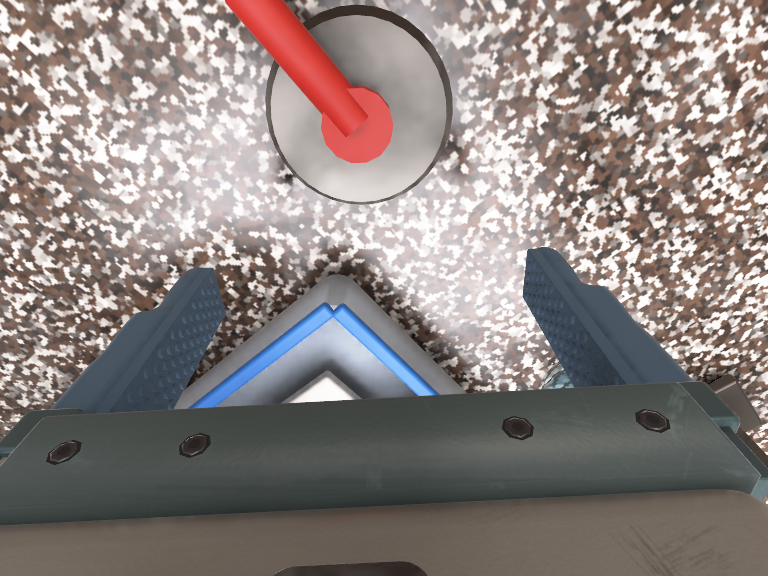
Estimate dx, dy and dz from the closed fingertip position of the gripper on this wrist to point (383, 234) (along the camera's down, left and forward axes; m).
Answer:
(-0.026, -0.004, 0.076)

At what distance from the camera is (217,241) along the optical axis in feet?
0.79

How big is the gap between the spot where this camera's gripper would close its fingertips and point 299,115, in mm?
84

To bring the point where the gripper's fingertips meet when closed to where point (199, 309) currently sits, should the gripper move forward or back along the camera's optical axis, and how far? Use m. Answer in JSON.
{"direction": "back", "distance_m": 0.018}

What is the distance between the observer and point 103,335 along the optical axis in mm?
267

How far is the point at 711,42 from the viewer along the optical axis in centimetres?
19.9

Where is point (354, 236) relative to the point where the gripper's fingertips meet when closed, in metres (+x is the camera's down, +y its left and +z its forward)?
(-0.025, 0.011, 0.076)

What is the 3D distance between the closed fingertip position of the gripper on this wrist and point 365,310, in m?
0.07

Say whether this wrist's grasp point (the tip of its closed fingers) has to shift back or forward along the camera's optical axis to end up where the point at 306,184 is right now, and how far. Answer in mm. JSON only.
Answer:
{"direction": "forward", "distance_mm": 49}

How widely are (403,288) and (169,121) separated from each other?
0.14 meters

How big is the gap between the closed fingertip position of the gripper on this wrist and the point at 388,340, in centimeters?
7.7

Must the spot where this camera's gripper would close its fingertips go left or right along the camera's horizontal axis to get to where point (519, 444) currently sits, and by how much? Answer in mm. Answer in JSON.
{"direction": "right", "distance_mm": 25}

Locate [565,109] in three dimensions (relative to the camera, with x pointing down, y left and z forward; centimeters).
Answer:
(-8.4, -8.5, 21.1)

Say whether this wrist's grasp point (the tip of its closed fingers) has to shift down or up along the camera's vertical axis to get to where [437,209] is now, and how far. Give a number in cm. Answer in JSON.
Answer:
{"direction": "up", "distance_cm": 3.9}

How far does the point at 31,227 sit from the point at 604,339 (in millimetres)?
272

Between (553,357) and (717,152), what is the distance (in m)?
0.14

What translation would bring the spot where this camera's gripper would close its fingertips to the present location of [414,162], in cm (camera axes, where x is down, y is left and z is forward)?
(-5.5, -1.8, 4.1)

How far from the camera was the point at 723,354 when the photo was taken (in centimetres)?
28.3

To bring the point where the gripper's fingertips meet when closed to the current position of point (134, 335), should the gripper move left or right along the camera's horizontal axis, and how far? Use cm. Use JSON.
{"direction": "left", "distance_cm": 6.3}

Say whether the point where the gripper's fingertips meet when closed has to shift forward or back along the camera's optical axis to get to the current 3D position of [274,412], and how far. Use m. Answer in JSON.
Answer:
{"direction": "back", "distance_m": 0.088}
